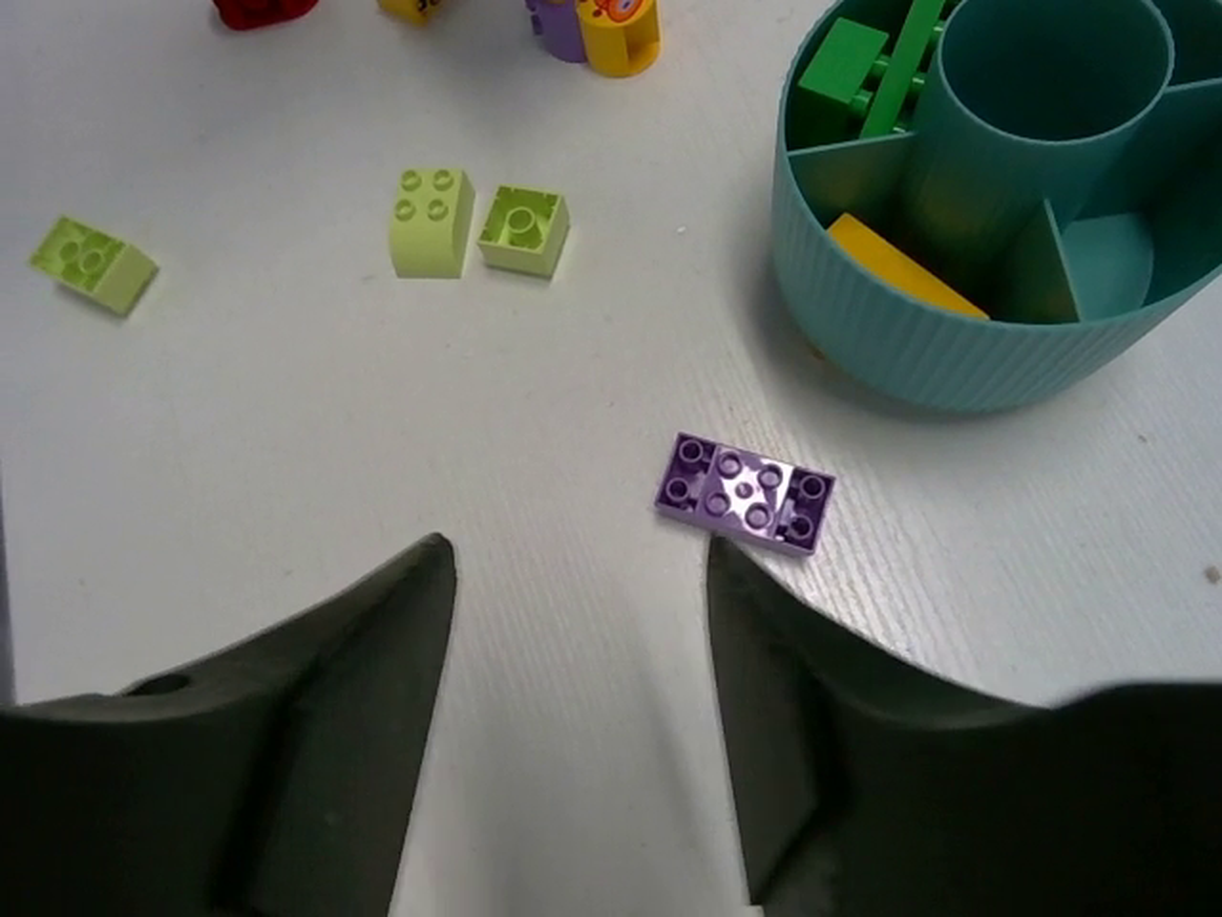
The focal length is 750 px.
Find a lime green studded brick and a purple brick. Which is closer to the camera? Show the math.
Lime green studded brick: at (86, 258), depth ≈ 36.8 cm
Purple brick: at (732, 491), depth ≈ 28.8 cm
Depths: 28.8 < 36.8
Closer to the camera: purple brick
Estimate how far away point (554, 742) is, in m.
0.29
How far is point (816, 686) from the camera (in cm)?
7.7
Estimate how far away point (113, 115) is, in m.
0.42
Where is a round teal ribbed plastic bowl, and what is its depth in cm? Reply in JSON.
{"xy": [923, 354], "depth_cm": 24.4}
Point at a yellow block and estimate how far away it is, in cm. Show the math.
Pixel: (621, 33)
Edges: (583, 38), (659, 38)
Span in the image = 659 - 583 = 76 px
Physical span ≈ 3.8 cm
Distance from the camera = focal length * physical span / span in the image = 750 * 3.8 / 76 = 37.5 cm
